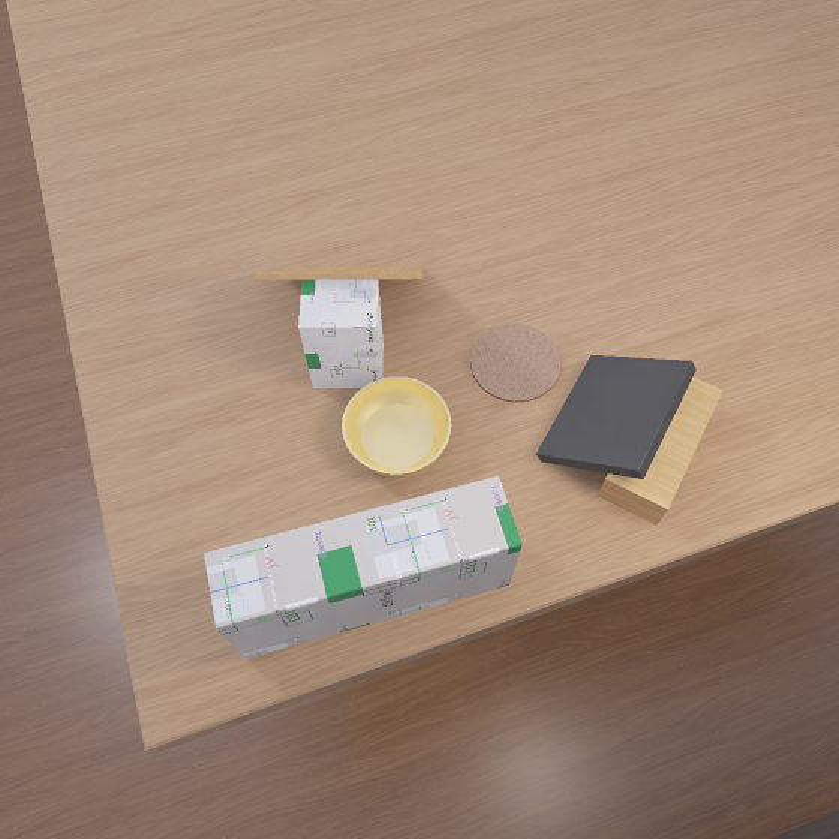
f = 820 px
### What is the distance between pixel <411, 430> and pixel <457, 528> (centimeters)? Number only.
17.1

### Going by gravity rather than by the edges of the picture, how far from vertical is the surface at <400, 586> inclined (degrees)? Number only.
0

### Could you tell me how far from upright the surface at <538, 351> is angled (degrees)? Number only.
90

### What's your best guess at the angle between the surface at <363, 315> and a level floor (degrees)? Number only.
0

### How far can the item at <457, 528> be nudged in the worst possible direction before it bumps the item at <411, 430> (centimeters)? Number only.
5.4

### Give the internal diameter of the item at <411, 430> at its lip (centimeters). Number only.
9.3

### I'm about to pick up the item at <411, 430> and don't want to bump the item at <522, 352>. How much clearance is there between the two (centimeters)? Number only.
5.1

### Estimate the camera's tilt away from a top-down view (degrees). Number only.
27

